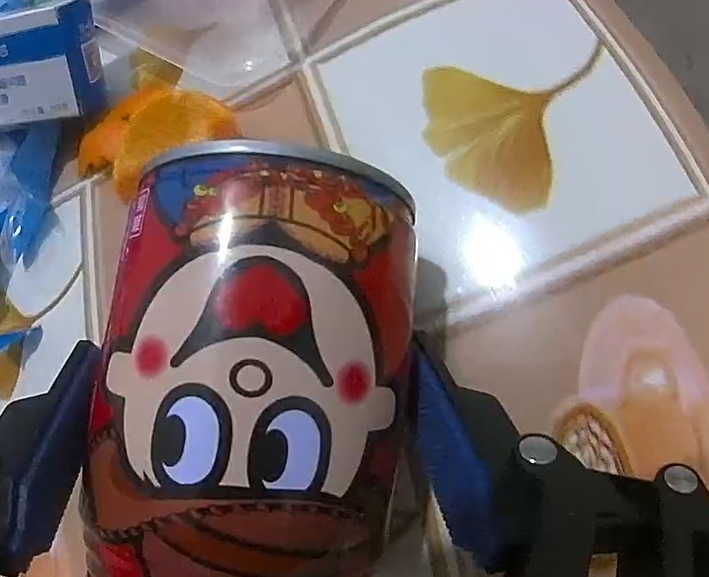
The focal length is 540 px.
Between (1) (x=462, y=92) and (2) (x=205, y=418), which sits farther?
(1) (x=462, y=92)

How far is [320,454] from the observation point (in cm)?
8.3

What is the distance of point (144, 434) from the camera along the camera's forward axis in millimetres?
80

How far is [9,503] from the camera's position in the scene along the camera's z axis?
0.209 ft

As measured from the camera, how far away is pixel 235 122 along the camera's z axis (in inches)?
6.24

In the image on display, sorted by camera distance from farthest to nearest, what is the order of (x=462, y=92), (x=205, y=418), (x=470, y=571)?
(x=462, y=92) → (x=470, y=571) → (x=205, y=418)

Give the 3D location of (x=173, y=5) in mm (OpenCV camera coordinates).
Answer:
(-67, -108, 176)

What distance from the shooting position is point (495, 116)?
0.145 meters

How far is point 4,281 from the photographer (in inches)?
7.71

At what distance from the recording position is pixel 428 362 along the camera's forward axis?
108mm

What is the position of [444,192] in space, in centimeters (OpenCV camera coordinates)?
(2.5, -2.6, 14.4)

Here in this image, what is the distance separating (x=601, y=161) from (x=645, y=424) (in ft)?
0.226

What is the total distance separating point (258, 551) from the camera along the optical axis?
0.251 ft

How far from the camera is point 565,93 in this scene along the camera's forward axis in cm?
14.1

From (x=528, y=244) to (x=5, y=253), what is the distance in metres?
0.198

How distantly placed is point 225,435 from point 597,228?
10.4cm

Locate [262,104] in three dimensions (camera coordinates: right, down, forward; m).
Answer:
(-0.031, -0.063, 0.173)

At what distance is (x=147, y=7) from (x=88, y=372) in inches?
6.16

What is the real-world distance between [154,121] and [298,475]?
0.396ft

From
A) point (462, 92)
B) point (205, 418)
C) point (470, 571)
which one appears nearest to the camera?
point (205, 418)

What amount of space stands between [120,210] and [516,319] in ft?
0.466

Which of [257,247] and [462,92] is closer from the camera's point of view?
[257,247]

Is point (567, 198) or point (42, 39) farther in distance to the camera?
point (42, 39)
